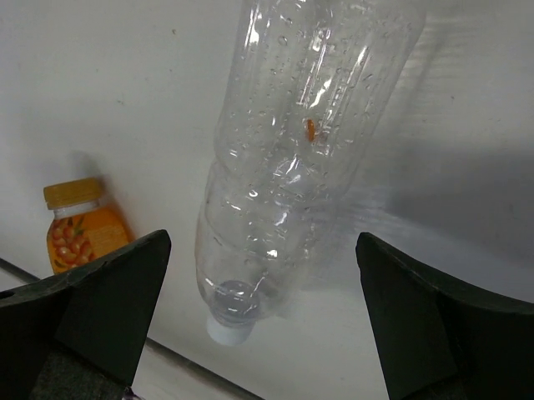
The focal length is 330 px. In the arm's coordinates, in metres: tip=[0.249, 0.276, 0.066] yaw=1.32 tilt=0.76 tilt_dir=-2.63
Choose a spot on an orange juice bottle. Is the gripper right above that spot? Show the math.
Orange juice bottle: pixel (86, 231)
Where the gripper would land: (307, 209)
Offset right in the image ≈ -0.176 m
Offset up in the image ≈ -0.045 m
Image right, in the arm's axes = (cos(yaw), sin(yaw)) = (cos(1.32), sin(1.32)) = (0.248, 0.969)
Image up, in the arm's axes = (-sin(yaw), cos(yaw)) = (-0.969, 0.248)
Move = offset right × image right + offset up × image up = -0.176 × (0.248, 0.969) + (-0.045) × (-0.969, 0.248) = (0.000, -0.182) m
Goal = tip + move = (0.249, 0.276) + (0.000, -0.182) = (0.249, 0.094) m
Length of the move = √(0.000² + (-0.182)²) = 0.182 m
Lined up (within 0.02 m)? 0.182 ≥ 0.02, so no
